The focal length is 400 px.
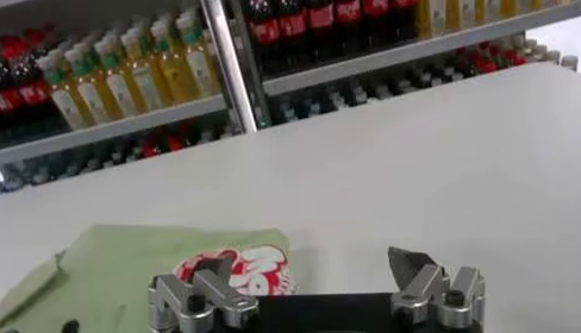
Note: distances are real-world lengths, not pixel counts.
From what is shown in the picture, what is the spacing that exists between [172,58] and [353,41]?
46.3 centimetres

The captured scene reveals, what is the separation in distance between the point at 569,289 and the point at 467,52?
109.7cm

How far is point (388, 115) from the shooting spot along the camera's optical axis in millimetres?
528

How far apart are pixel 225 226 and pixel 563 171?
0.32m

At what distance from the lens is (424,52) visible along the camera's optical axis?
3.330ft

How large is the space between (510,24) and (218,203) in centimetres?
93.2

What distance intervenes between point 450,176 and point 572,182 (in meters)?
0.10

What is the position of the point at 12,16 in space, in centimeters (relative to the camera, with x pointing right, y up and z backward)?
(-84.4, 45.7, -122.8)

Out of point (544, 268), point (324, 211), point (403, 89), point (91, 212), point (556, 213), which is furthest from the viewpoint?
point (403, 89)

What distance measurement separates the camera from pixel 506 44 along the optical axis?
1181mm

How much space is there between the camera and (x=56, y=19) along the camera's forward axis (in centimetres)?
124.1

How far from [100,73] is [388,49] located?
0.74 metres

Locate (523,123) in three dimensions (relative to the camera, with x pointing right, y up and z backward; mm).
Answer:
(262, 49, -435)

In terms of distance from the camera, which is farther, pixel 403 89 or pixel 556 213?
pixel 403 89

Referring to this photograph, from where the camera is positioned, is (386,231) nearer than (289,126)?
Yes

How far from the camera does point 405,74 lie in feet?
4.13

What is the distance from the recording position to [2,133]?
42.07 inches

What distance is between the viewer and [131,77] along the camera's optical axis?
1029mm

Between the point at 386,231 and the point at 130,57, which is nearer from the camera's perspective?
the point at 386,231

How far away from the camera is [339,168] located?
1.450ft

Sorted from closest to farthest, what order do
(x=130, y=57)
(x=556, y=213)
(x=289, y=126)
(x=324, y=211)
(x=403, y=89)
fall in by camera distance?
(x=556, y=213), (x=324, y=211), (x=289, y=126), (x=130, y=57), (x=403, y=89)

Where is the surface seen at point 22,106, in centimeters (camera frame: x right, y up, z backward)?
(-69.2, 15.5, -103.7)

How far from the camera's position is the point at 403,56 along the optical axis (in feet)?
3.33
